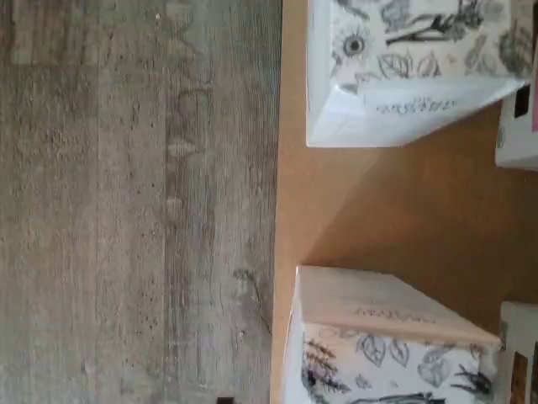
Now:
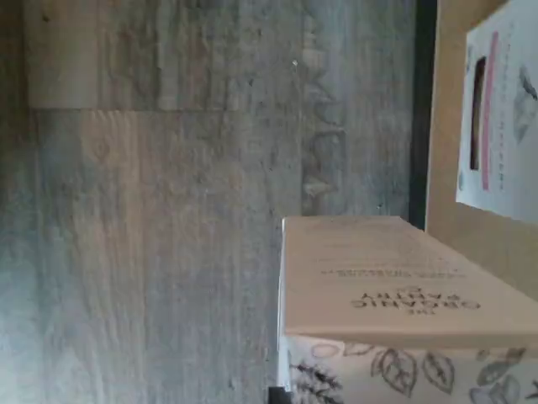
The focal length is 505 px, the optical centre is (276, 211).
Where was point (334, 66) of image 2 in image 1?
[199, 21]
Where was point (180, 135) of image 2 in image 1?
[33, 90]
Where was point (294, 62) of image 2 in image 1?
[157, 16]
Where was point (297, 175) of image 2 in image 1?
[160, 135]
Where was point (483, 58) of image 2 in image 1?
out of view
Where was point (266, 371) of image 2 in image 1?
[124, 357]
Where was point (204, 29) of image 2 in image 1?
out of view
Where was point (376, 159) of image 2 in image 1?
[245, 119]
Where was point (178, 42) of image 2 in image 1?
out of view
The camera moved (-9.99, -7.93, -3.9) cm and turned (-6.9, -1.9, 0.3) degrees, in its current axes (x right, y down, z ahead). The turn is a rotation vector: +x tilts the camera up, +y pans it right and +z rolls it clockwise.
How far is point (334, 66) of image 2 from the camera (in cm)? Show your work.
Match in image 1: (199, 21)
Lens distortion: small
With the camera's turn undone = (199, 21) rotated by (6.9, 1.9, -0.3) degrees = (211, -51)
Parallax in x = 211 - 334 = -123 px
Pixels from centre = 211 - 276 = -65 px
Depth = (focal length * move right - pixels from centre * move ahead) / parallax = (505 * (-9.99) - (-65) * (-3.9)) / (-123) = (-5044.95 - 253.5) / (-123) = -5298.45 / (-123) = 43.1 cm
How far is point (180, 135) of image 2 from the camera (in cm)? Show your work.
Match in image 1: (33, 90)
Lens distortion: small
With the camera's turn undone = (33, 90) rotated by (6.9, 1.9, -0.3) degrees = (44, 27)
Parallax in x = 44 - 180 = -136 px
Pixels from centre = 44 - 276 = -232 px
Depth = (focal length * move right - pixels from centre * move ahead) / parallax = (505 * (-9.99) - (-232) * (-3.9)) / (-136) = (-5044.95 - 904.8) / (-136) = -5949.75 / (-136) = 43.7 cm
